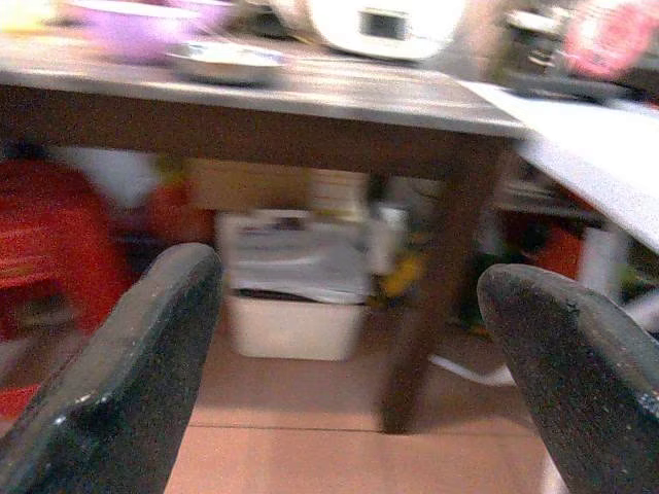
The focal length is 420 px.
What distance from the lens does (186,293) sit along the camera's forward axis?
0.077 m

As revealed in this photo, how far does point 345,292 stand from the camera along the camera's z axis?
3.042 feet

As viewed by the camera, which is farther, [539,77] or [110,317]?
[539,77]

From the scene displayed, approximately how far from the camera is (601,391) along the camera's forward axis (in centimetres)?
6.6

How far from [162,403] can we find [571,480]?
0.072m

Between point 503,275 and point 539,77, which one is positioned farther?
point 539,77

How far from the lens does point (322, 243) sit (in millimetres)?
1043

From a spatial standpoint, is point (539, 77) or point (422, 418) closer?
point (539, 77)

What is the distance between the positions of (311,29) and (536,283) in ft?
3.426

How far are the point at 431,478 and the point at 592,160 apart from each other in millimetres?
708

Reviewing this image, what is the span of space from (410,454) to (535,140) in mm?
693

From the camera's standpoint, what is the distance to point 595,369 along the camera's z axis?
0.067 metres

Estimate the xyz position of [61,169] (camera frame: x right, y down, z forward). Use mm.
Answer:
(-567, -158, 860)

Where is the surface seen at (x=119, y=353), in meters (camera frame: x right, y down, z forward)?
(-0.031, 0.016, 0.061)

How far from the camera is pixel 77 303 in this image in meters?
0.788

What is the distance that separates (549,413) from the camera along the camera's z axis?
0.079 m

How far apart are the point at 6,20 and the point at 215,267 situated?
78.4 centimetres

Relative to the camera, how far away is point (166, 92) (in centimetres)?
47.4

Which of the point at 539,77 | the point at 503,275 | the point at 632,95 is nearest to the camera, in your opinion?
the point at 503,275

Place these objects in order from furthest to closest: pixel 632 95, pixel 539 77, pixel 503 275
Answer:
pixel 632 95, pixel 539 77, pixel 503 275

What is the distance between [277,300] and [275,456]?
0.323 metres

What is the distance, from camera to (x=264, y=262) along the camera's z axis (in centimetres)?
95.3

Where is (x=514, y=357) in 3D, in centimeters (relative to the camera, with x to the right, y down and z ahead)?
(3.9, 2.4, 9.0)
